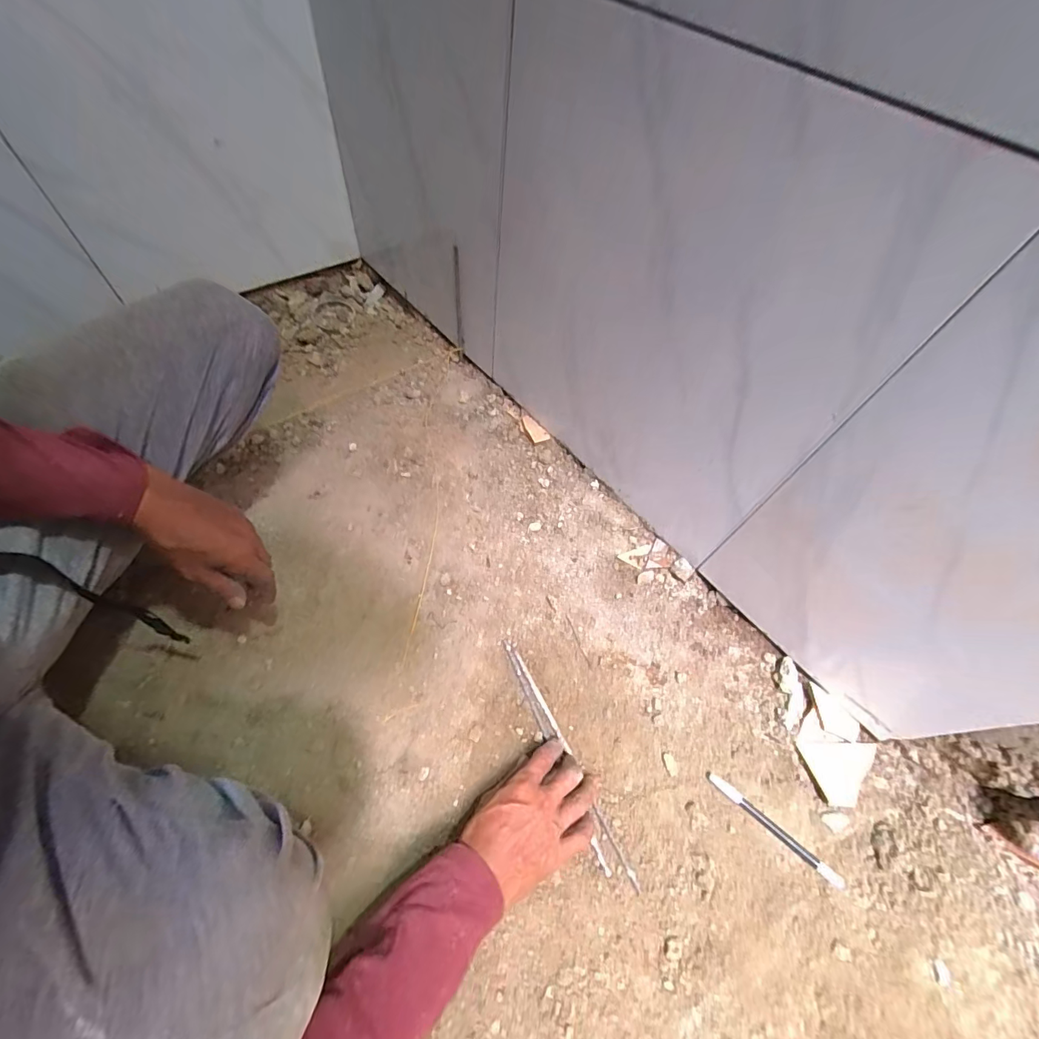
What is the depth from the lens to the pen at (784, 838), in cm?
48.3
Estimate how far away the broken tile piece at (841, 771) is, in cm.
52.7
